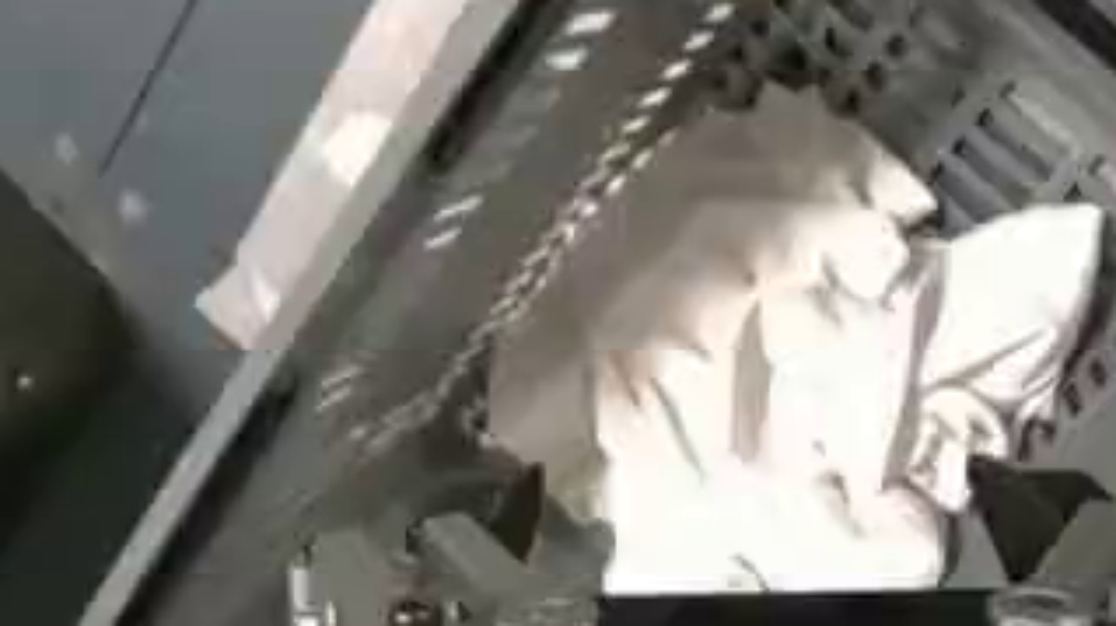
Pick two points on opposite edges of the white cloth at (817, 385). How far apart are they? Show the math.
True size ≈ 21.7 cm
Opposite edges: (549, 283), (1000, 455)
Size in the image = √((1000 - 549)² + (455 - 283)²) = 483 px
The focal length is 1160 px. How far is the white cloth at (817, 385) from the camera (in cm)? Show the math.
Depth = focal length × true size / size in the image = 1160 × 21.7 / 483 = 52.1 cm
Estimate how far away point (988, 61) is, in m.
0.524
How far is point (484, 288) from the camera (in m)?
0.503
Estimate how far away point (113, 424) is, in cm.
70.9
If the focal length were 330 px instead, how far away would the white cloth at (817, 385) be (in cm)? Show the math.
Depth = focal length × true size / size in the image = 330 × 21.7 / 483 = 14.8 cm
